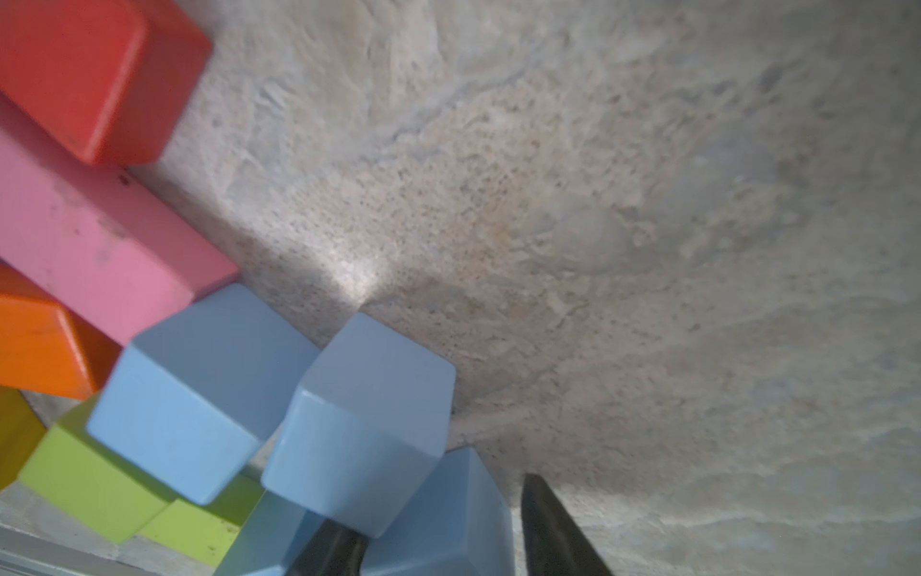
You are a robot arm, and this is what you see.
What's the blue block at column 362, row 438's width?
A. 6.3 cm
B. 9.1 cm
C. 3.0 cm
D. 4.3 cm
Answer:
C
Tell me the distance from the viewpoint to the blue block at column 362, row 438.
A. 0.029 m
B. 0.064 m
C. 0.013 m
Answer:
B
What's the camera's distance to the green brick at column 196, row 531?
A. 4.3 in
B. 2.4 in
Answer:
A
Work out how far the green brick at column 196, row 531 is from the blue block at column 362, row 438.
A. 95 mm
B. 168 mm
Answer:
A
